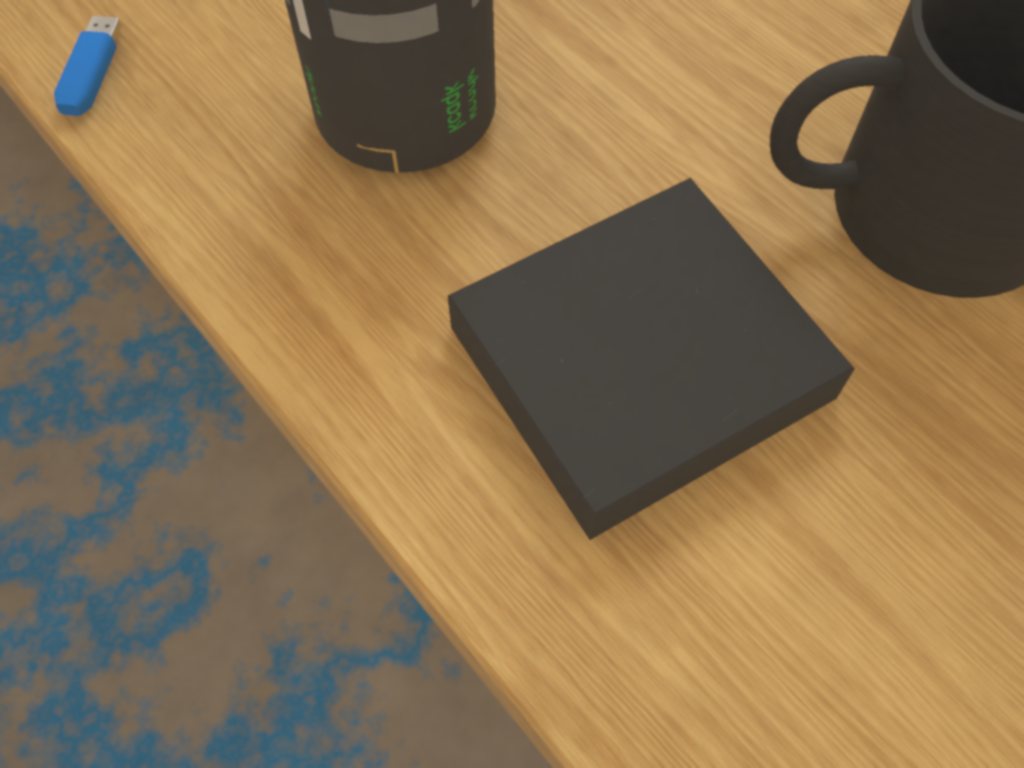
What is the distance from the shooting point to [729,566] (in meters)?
0.328

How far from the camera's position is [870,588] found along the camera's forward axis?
1.065ft

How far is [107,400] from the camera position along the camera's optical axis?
3.508 feet

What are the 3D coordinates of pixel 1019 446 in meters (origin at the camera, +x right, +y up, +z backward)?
(0.176, -0.022, -0.348)

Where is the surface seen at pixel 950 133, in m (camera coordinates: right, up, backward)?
(0.139, 0.080, -0.319)

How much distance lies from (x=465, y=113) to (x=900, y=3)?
8.46 inches

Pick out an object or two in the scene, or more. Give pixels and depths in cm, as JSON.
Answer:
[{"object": "mug", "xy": [929, 148], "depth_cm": 33.0}]

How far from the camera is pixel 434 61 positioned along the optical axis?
0.354m

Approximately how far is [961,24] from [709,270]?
13.3 centimetres

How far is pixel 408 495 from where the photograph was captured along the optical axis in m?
0.341

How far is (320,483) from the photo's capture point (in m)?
1.023

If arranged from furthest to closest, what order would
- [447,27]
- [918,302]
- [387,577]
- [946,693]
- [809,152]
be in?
1. [387,577]
2. [809,152]
3. [918,302]
4. [447,27]
5. [946,693]

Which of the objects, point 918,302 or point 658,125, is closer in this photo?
point 918,302

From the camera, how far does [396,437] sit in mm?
351

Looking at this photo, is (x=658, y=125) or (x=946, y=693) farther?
(x=658, y=125)

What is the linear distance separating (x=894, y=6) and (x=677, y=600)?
297mm

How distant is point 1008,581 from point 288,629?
2.455ft

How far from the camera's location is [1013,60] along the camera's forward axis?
0.380 m
